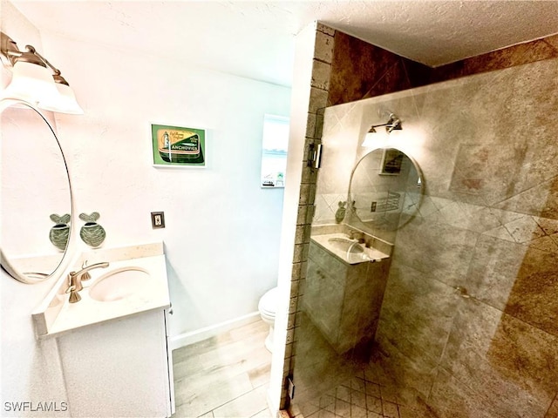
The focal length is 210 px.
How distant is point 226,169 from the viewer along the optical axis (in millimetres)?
1652

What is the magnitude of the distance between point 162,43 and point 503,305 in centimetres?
223

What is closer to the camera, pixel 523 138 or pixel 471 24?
pixel 471 24

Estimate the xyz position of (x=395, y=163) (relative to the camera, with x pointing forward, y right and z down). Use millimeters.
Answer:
(1351, 758, -298)

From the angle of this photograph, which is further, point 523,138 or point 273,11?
point 523,138

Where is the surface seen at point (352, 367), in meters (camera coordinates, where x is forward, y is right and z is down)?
(1.53, 0.54, 1.16)

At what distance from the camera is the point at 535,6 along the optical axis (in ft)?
2.23

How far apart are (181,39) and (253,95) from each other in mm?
626

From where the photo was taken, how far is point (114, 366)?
41.8 inches

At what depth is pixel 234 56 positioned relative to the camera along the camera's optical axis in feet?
3.93

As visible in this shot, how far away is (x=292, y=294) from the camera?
120cm

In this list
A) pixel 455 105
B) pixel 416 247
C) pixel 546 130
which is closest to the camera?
pixel 546 130

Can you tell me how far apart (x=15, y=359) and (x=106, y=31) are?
4.76ft

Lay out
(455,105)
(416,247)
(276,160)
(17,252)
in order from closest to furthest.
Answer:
1. (17,252)
2. (455,105)
3. (416,247)
4. (276,160)

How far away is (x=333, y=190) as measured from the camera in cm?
118

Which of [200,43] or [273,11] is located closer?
[273,11]

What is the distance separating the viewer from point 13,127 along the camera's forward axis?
790mm

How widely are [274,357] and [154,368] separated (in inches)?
28.1

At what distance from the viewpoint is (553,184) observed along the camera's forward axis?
889 millimetres

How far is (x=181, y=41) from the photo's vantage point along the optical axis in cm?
107

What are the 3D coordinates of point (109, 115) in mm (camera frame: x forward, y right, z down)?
(1253, -1024, -566)

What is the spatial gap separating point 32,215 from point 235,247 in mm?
1226

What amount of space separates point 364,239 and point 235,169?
113 cm
